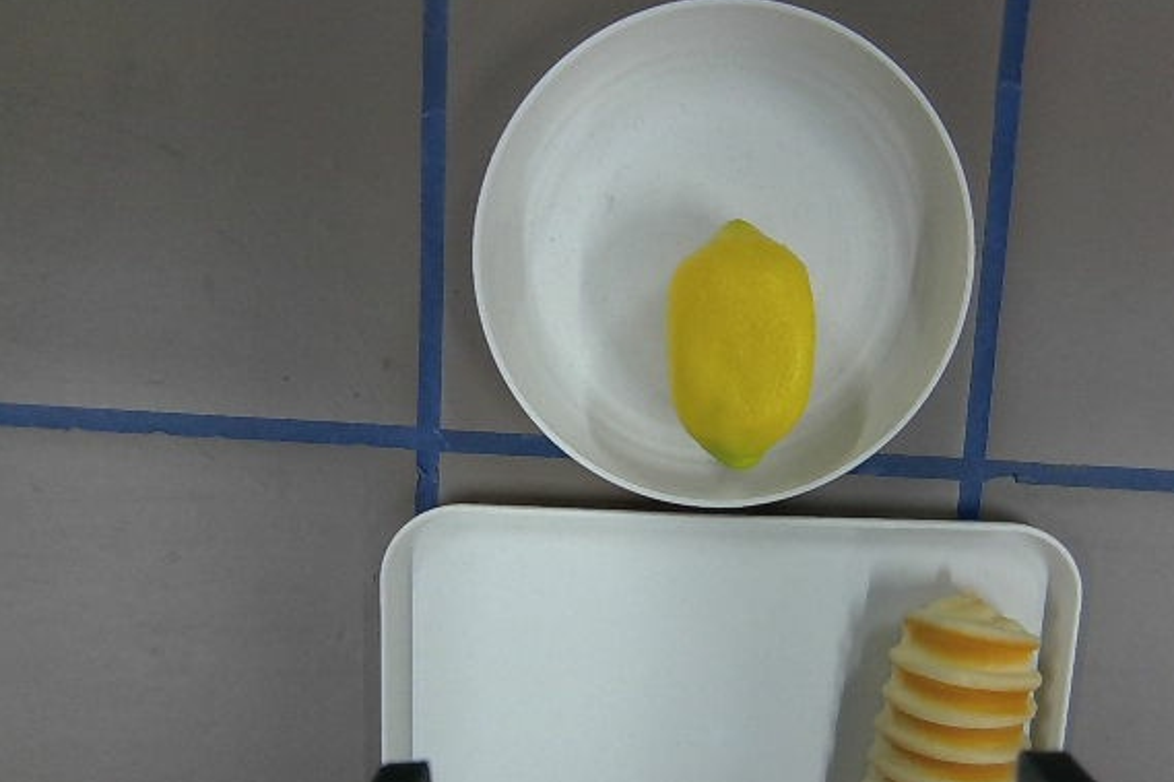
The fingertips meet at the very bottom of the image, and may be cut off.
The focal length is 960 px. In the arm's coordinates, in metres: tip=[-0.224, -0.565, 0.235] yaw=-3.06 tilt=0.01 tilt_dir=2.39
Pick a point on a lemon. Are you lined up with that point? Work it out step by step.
Lemon: pixel (743, 341)
Going straight down, the gripper lands at: (674, 505)
Offset right in the picture ~ 0.026 m
Offset up in the picture ~ 0.067 m
Picture right, in the arm's axes = (cos(yaw), sin(yaw)) = (cos(-3.06), sin(-3.06)) = (-0.997, -0.082)
Picture up, in the arm's axes = (-sin(yaw), cos(yaw)) = (0.082, -0.997)
Move = offset right * picture right + offset up * picture up = 0.026 * (-0.997, -0.082) + 0.067 * (0.082, -0.997) = (-0.020, -0.069) m
New position = tip + move = (-0.224, -0.565) + (-0.020, -0.069) = (-0.244, -0.634) m
Length of the move = sqrt((-0.020)**2 + (-0.069)**2) = 0.072 m
Lined up (within 0.02 m)? 0.072 >= 0.02, so no
